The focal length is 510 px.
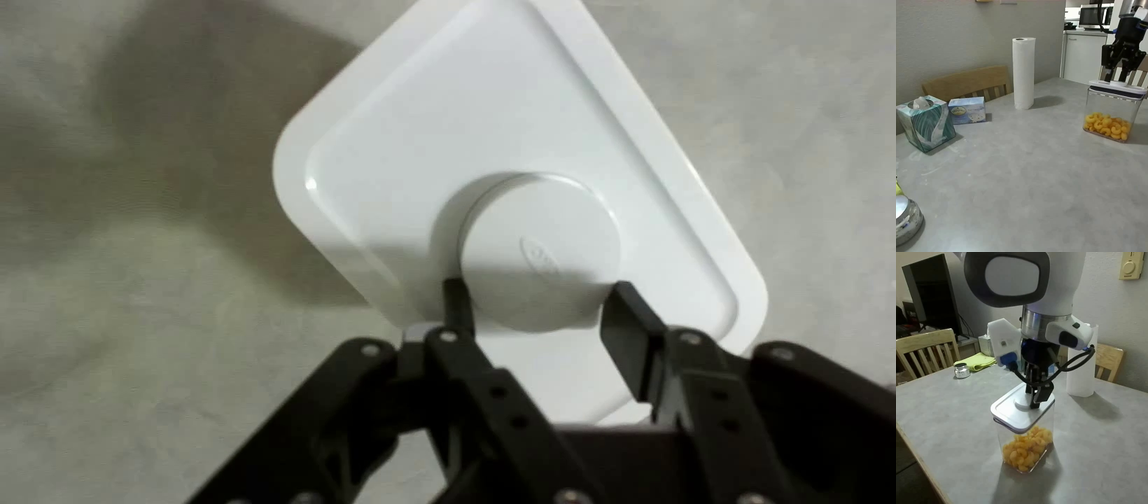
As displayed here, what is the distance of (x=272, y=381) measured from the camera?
0.33 m

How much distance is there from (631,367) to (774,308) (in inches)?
13.09

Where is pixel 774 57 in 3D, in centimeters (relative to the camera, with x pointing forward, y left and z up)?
(35.6, -22.5, 13.6)

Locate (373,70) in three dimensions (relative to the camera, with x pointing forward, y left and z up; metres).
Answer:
(0.149, 0.022, 0.053)

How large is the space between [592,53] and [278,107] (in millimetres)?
203

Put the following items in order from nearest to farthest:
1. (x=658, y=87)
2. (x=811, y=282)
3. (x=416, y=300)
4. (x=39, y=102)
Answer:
(x=416, y=300), (x=39, y=102), (x=658, y=87), (x=811, y=282)

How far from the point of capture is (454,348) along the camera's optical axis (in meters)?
0.12

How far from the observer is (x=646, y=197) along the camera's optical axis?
16.5 centimetres

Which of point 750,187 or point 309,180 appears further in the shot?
point 750,187

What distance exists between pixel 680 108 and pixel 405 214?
26.7 centimetres

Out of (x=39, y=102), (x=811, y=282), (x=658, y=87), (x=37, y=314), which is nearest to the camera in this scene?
(x=39, y=102)

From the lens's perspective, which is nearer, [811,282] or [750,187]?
[750,187]

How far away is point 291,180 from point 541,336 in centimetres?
9.7

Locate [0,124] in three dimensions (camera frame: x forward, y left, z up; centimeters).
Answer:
(26.9, 23.5, 6.8)

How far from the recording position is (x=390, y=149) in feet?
0.51

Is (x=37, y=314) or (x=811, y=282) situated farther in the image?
(x=811, y=282)

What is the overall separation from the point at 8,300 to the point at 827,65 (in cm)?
54.6

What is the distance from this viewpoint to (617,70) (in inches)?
6.01

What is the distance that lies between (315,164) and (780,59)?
1.159 feet

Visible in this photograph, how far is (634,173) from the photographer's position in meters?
0.16

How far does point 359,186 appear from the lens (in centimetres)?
16.0

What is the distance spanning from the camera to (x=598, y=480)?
0.08 m

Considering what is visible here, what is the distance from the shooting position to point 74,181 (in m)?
0.28
